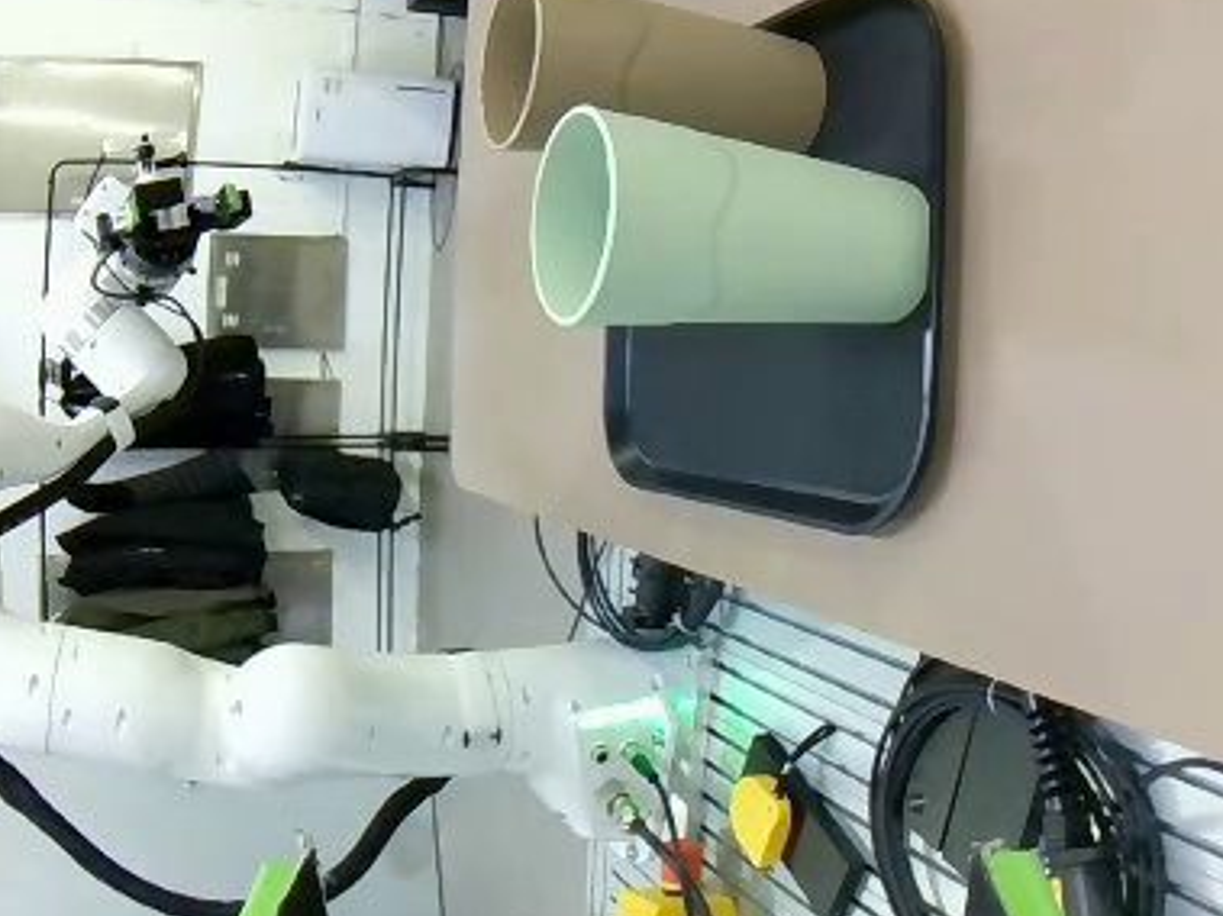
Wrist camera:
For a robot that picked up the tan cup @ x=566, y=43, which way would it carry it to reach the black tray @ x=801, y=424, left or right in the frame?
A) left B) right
B
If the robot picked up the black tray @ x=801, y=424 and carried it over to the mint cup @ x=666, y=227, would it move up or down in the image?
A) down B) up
B
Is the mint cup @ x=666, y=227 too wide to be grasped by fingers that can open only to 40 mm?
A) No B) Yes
B
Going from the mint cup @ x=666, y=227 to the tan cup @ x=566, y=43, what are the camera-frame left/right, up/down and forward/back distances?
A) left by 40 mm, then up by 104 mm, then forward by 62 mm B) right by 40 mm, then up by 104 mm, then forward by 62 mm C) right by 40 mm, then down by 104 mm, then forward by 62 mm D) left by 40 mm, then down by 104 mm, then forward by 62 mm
A
